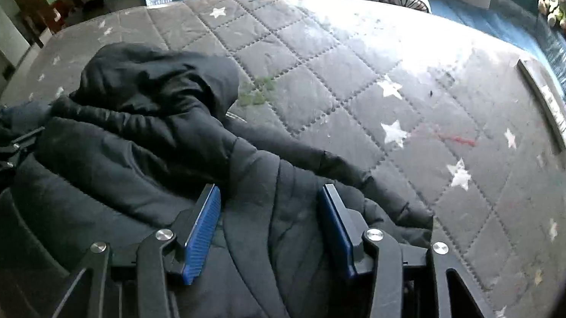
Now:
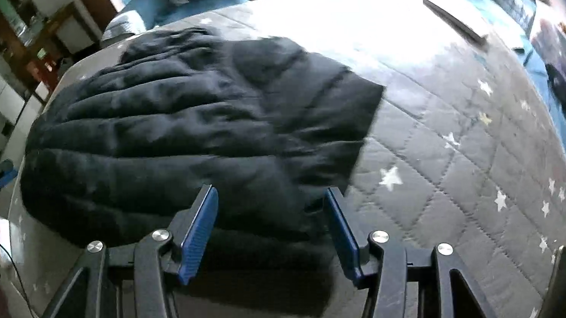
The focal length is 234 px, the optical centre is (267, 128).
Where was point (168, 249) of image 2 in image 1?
on the gripper
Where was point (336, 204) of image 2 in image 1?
on the gripper
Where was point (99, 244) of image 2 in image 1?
on the gripper
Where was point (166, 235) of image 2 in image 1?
on the gripper
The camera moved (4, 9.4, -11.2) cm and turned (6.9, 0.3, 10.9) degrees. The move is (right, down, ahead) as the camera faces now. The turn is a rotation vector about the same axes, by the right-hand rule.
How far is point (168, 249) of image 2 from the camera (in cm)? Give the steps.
In image 1: it moves with the camera, so can't triangulate
Estimated depth ~ 7.0 cm
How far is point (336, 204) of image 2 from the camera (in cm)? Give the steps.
In image 1: it moves with the camera, so can't triangulate
Estimated depth ~ 9.6 cm
